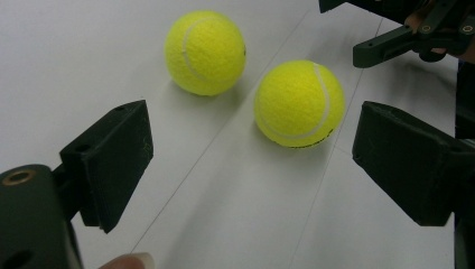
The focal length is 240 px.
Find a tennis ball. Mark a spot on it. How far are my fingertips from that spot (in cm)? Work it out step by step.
Where the fingertips would meet: pixel (248, 123), depth ≈ 10.8 cm
Tennis ball: pixel (205, 47), depth ≈ 17.0 cm
Ahead = object depth − fingertip depth = 17.0 − 10.8 = 6.2 cm
Right of the fingertips ≈ -2.7 cm
Down from the fingertips ≈ -5.6 cm
Total distance = √(ahead² + right² + down²) = √(6.2² + (-2.7)² + (-5.6)²) = 8.8 cm
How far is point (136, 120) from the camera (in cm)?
8.6
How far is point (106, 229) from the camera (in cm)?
7.2
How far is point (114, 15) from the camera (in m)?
0.26
